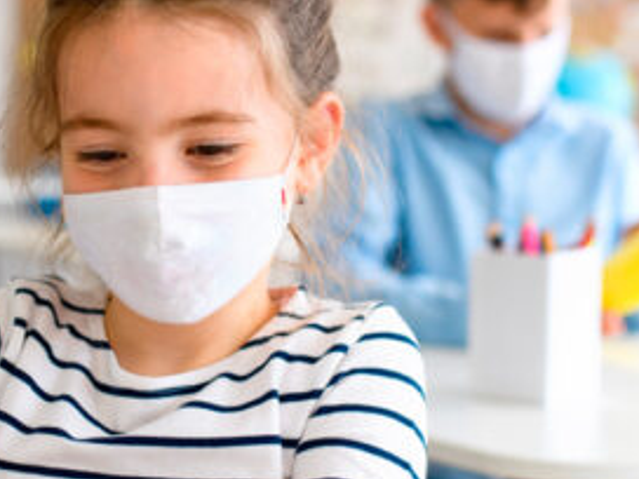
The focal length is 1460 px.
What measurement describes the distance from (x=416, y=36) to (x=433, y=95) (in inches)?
177

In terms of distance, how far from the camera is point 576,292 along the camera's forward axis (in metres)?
1.36

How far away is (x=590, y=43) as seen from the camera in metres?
6.20

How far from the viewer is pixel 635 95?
20.3 ft

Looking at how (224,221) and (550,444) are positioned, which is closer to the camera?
(224,221)

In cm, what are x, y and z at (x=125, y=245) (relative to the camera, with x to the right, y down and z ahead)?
(-12, 0, 89)

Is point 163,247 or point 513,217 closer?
point 163,247

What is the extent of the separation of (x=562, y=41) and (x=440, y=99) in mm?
176

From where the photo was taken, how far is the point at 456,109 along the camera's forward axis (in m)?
1.94

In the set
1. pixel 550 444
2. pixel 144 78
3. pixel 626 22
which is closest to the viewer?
pixel 144 78

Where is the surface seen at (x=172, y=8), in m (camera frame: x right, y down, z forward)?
(-0.09, -0.14, 0.90)

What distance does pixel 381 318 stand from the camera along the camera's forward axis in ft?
3.11

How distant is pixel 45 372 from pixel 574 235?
3.62 feet

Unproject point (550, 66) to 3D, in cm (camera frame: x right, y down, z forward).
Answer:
(29, -22, 187)

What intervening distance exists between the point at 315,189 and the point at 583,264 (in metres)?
0.41

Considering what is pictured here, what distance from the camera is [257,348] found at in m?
0.93

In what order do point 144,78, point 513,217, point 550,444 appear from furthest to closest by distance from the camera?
point 513,217 → point 550,444 → point 144,78

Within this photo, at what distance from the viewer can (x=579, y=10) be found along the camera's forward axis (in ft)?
20.2

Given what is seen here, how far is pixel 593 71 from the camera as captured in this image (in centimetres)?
442

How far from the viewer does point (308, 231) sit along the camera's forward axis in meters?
1.10

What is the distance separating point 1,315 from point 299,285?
0.24 m

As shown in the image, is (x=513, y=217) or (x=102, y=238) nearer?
(x=102, y=238)

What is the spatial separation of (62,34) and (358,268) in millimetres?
836
